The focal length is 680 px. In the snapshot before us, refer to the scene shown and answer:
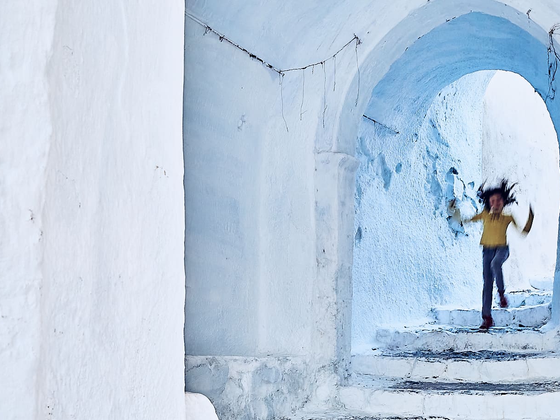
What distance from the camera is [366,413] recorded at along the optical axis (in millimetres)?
4419

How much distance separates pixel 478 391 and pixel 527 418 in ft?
1.13

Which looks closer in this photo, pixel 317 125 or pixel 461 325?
pixel 317 125

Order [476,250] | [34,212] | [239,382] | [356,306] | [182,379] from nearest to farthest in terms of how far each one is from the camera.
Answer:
[34,212]
[182,379]
[239,382]
[356,306]
[476,250]

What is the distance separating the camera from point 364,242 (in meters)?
7.64

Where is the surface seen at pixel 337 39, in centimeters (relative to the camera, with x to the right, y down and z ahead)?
(43, -126, 500)

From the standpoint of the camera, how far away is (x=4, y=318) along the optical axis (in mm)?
1027

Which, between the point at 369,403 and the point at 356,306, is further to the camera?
the point at 356,306

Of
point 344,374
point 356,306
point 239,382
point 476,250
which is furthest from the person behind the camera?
point 476,250

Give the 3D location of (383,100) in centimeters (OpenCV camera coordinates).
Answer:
(114, -120, 739)

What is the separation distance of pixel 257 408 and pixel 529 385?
199cm

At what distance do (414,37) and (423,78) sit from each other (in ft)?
7.95

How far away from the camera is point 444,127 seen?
9545 millimetres

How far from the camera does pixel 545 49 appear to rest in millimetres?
5846

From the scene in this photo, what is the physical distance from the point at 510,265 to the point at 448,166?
3.04 metres

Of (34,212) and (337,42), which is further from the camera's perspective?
(337,42)

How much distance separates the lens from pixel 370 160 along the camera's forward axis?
768cm

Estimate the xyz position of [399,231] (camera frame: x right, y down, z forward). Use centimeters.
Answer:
(147, 26, 823)

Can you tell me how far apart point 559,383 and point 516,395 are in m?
0.63

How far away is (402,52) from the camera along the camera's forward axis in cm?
521

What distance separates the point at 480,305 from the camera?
9.60 metres

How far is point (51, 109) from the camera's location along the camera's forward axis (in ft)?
3.71

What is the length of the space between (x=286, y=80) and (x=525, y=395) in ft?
9.07
